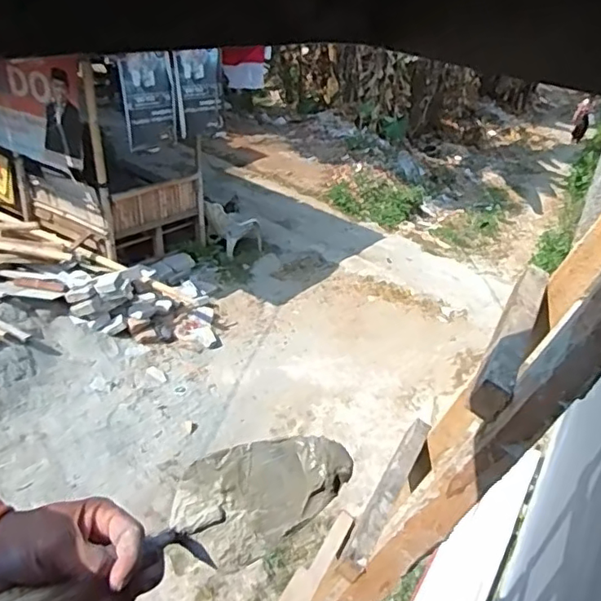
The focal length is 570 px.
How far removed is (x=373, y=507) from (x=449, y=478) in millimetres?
312

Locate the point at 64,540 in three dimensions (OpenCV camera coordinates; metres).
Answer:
(-0.153, 0.156, 0.382)

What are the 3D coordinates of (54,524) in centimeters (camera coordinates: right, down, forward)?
(-16.5, 15.2, 39.6)

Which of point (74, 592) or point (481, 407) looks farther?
point (481, 407)

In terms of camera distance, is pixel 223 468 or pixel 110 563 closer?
pixel 110 563

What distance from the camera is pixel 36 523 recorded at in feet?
1.317

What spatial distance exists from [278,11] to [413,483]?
108.6cm

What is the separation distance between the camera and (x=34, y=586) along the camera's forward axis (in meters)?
0.395

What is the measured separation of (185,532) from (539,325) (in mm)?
594

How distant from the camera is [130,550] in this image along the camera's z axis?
1.304 feet

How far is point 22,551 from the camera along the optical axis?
38.2cm

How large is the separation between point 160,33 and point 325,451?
0.382m

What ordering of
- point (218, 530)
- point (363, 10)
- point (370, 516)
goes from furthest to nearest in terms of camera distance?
point (370, 516) > point (218, 530) > point (363, 10)

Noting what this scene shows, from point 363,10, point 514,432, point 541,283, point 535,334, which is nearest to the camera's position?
point 363,10

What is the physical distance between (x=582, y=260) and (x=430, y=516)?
472mm

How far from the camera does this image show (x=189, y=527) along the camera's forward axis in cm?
46.7

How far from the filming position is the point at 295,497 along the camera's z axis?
0.487 m

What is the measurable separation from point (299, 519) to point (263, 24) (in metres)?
0.395

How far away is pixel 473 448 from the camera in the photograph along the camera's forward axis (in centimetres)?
74.5

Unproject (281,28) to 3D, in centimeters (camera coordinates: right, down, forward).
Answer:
(-0.7, -10.7, 22.6)

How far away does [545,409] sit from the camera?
0.657 meters

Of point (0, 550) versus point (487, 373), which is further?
point (487, 373)

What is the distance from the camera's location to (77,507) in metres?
0.420
